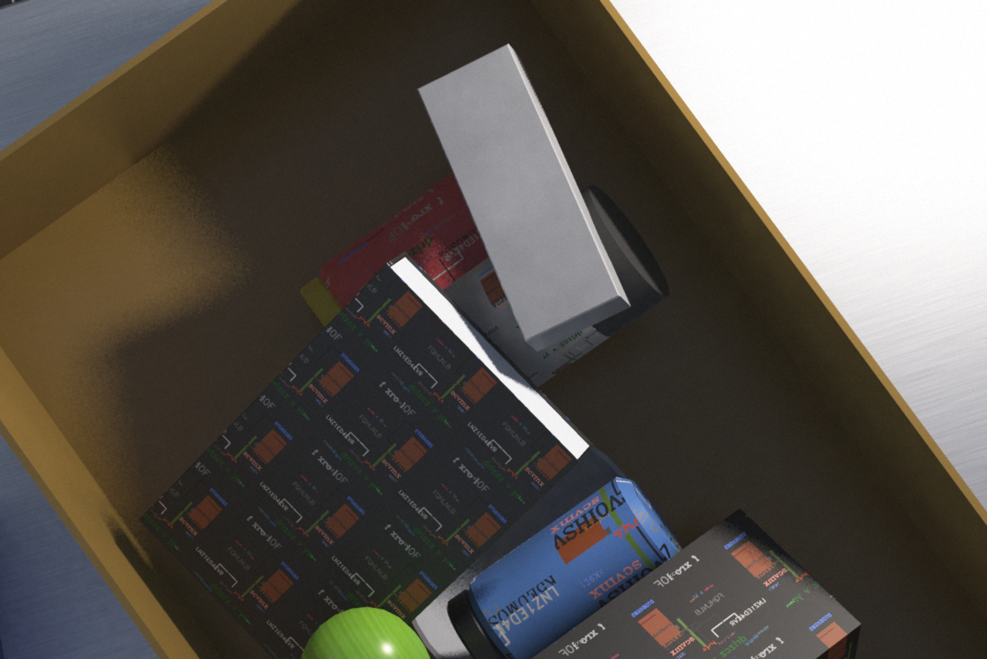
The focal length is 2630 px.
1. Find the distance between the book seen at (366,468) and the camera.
From the look of it, the book seen at (366,468) is 1.4 m from the camera.
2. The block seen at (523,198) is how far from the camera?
The distance between the lens and the block seen at (523,198) is 1.4 m.
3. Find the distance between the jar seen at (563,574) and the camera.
Measured from the camera, the jar seen at (563,574) is 1.5 m away.
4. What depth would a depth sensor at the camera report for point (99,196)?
Along the camera's viewing axis, point (99,196) is 1.6 m out.
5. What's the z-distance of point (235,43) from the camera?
Relative to the camera, point (235,43) sits at a depth of 1.5 m.
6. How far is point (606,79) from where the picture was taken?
The distance between the lens and point (606,79) is 1.6 m.
